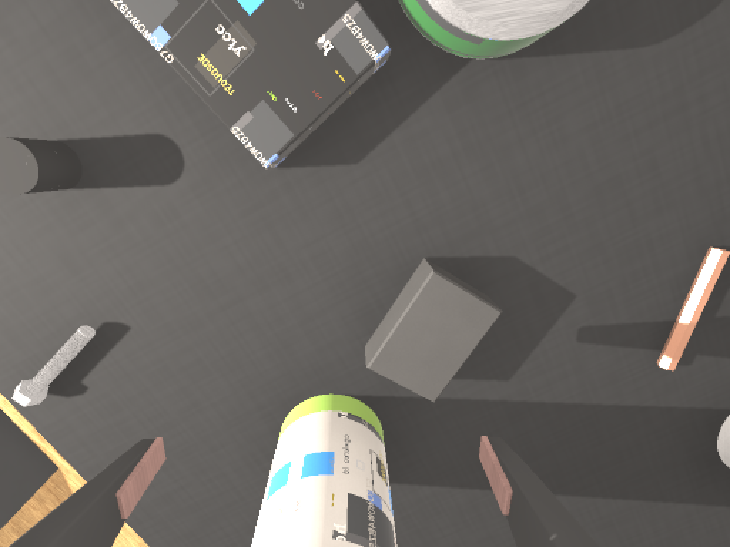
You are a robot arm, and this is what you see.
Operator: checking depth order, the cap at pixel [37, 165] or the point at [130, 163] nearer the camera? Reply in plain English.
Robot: The cap at pixel [37, 165], it seems.
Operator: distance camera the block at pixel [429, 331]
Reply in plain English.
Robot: Depth: 0.181 m.
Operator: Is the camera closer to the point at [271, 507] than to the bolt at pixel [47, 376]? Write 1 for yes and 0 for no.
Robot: 1
